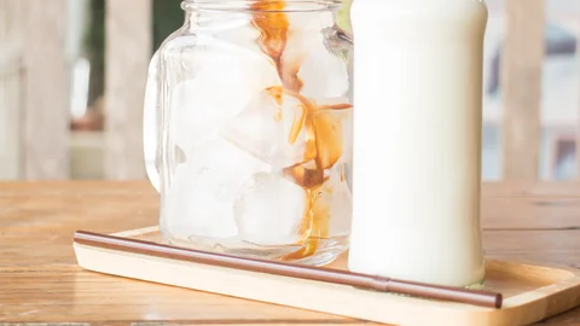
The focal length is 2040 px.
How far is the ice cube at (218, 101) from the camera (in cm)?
96.2
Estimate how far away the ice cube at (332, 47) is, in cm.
97.5
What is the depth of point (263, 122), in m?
0.954
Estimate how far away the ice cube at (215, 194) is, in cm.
96.5
